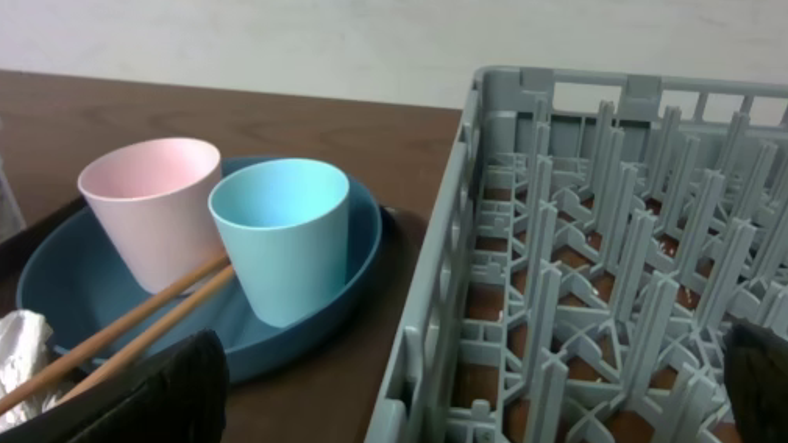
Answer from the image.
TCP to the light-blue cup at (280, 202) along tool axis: 20.9 cm
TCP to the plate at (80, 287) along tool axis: 18.0 cm
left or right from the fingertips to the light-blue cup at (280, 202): left
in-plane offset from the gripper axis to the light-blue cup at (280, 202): left by 11.6 cm, down by 6.8 cm
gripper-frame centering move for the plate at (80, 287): left by 23.7 cm, down by 11.3 cm
